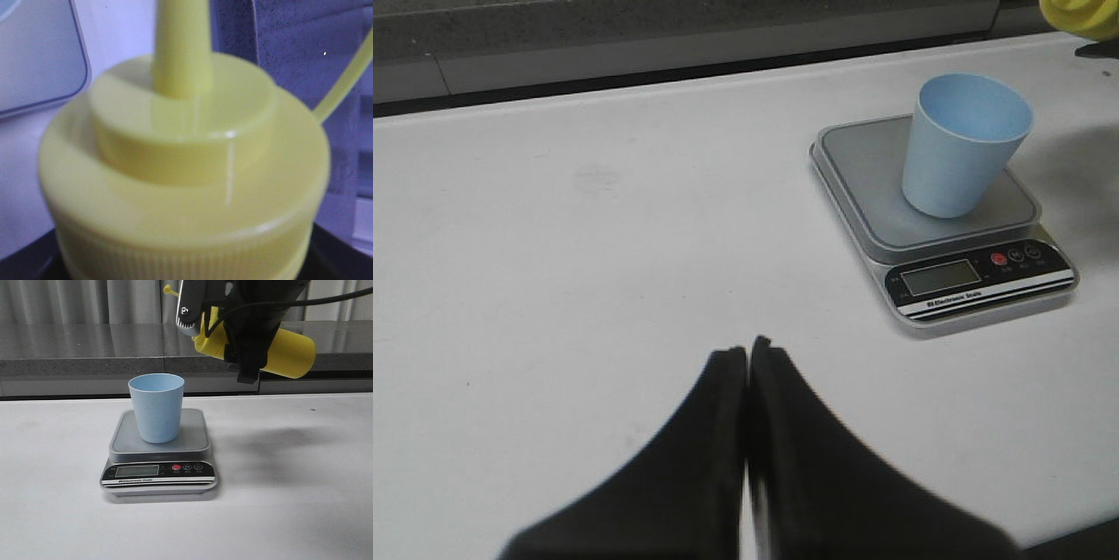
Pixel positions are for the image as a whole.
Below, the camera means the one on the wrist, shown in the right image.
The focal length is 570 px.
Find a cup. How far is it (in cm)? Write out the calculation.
Position in the image: (962, 146)
Opposite edges: (913, 114), (999, 173)
Size in pixels = √((999 − 913)² + (173 − 114)²) = 104 px
Physical size ≈ 7.0 cm
Depth = focal length × physical size / size in pixels = 570 × 7.0 / 104 = 38.4 cm
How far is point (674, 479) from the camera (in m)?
0.07
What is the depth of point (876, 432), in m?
0.36
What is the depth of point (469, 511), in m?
0.32
